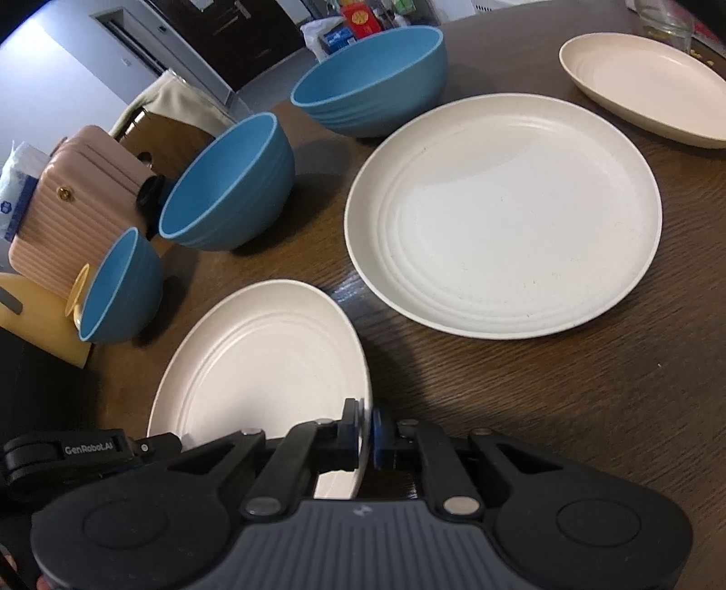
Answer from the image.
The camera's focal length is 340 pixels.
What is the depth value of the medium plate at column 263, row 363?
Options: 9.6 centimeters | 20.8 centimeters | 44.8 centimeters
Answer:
20.8 centimeters
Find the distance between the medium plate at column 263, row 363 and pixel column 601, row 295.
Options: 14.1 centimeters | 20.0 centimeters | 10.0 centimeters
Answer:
20.0 centimeters
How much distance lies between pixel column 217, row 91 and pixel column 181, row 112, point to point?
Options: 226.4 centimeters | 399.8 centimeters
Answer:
399.8 centimeters
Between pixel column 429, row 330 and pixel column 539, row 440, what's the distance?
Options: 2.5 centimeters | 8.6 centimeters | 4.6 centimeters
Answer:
8.6 centimeters
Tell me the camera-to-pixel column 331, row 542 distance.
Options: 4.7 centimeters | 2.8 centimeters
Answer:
4.7 centimeters
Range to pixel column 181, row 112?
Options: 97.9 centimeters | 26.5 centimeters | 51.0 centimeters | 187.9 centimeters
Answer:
51.0 centimeters
